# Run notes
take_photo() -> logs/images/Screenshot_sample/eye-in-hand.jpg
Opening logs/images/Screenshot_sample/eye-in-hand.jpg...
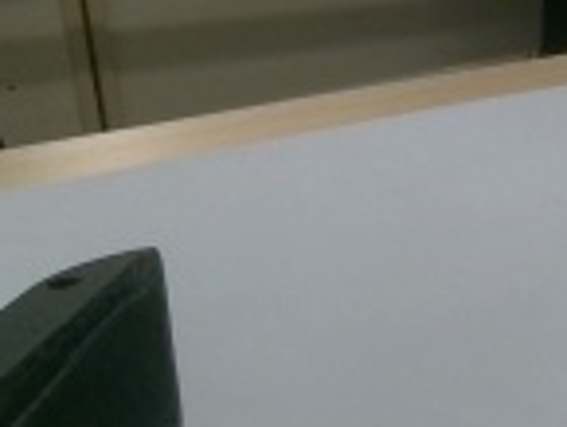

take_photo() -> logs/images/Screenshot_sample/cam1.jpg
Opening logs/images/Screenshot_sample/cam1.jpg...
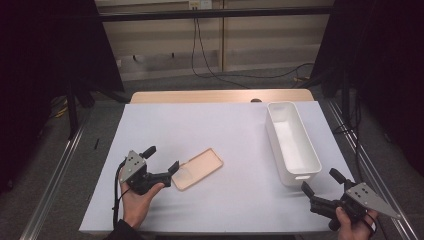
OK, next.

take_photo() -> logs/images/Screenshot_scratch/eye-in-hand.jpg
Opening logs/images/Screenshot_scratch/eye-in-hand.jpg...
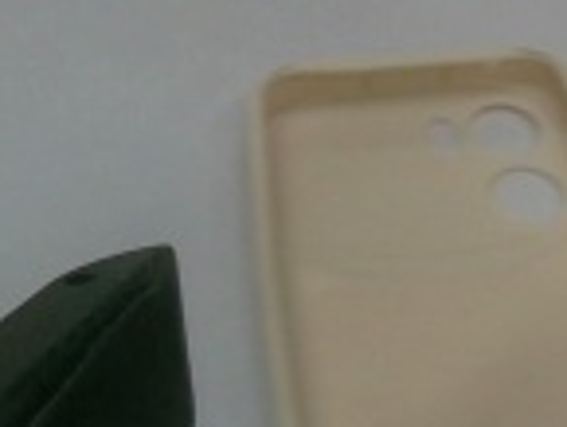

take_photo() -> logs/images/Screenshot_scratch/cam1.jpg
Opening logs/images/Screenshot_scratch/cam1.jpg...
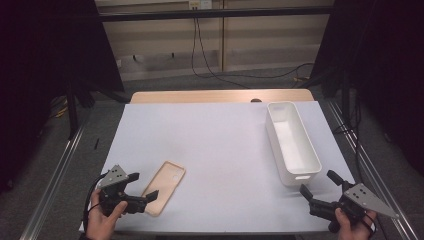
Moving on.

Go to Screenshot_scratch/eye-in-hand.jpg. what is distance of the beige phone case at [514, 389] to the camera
169 mm
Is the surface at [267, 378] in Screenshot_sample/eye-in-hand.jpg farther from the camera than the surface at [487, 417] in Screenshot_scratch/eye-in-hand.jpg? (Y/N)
Y
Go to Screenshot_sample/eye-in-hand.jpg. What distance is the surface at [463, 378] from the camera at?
261 mm
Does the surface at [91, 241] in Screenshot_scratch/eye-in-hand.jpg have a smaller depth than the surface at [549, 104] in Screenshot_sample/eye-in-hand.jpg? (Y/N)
Y
